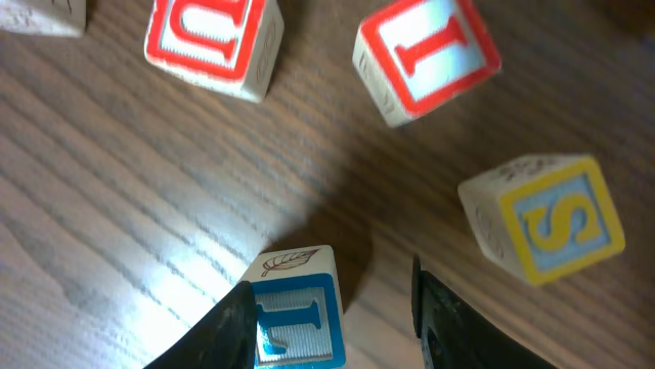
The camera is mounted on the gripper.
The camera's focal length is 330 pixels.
How far is the red-lettered cube at (426, 55) from where the fingertips are? A rough figure will do.
Answer:
Straight-line range from the fingertips to the red-lettered cube at (426, 55): 8 cm.
Tell me the sideways distance I'd have to cover to line up with the white cube at (292, 275). A rough figure will do.
Answer:
The TCP must translate sideways to align with the white cube at (292, 275), by 1 cm left.
